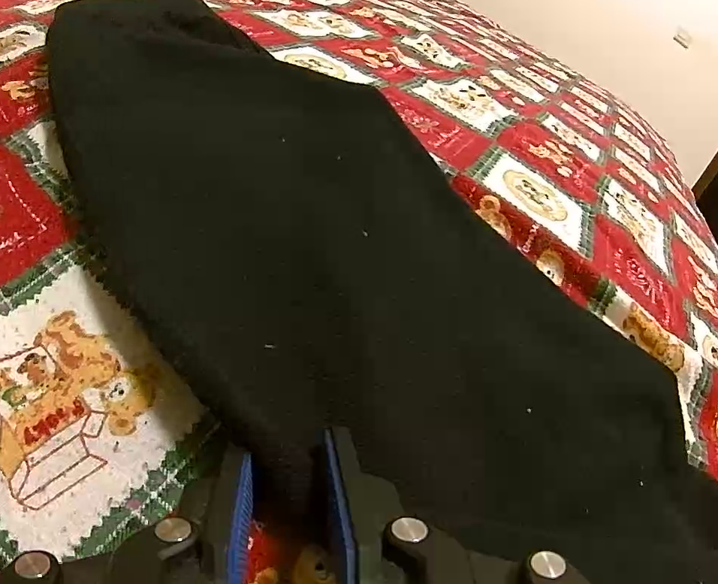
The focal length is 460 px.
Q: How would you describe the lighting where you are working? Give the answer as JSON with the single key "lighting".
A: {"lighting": "warm indoor light"}
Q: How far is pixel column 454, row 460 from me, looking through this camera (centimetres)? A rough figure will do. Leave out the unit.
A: 13
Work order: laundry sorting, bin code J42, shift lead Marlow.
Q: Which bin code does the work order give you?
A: The work order gives bin code J42.
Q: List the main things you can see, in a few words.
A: Dark garment, patterned bedding, gripper jaws, pale wall
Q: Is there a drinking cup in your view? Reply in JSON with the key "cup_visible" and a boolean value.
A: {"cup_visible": false}
